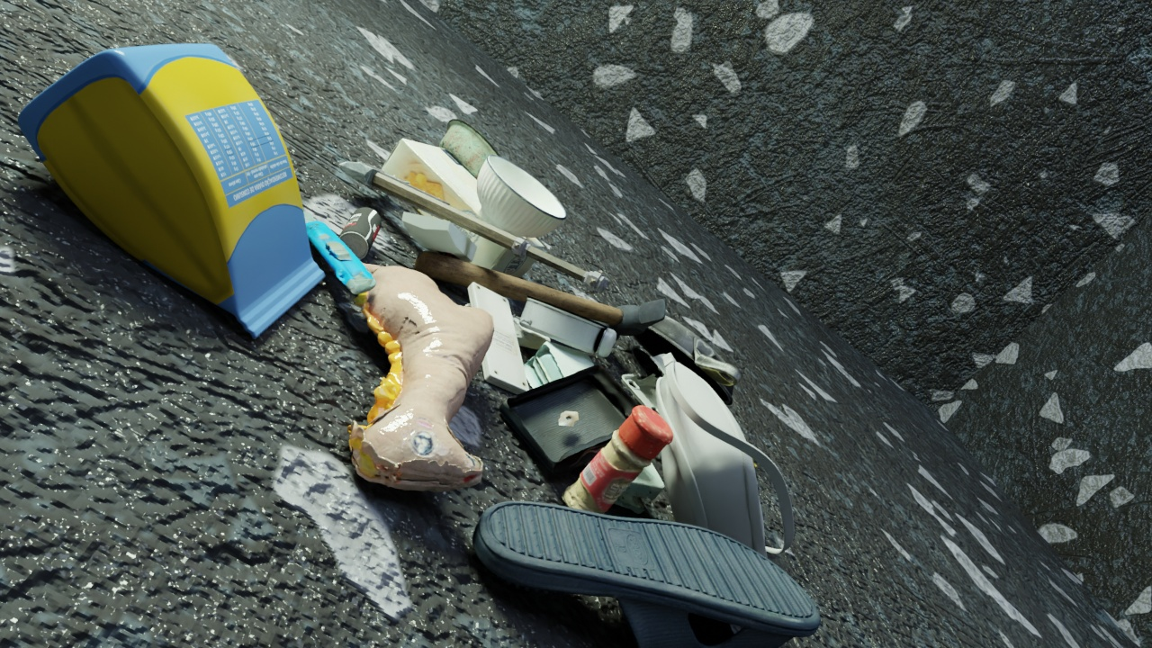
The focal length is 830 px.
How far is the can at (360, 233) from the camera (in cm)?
81.9
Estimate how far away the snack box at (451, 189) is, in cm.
106.6
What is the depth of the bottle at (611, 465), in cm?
69.8
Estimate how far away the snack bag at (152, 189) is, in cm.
62.4
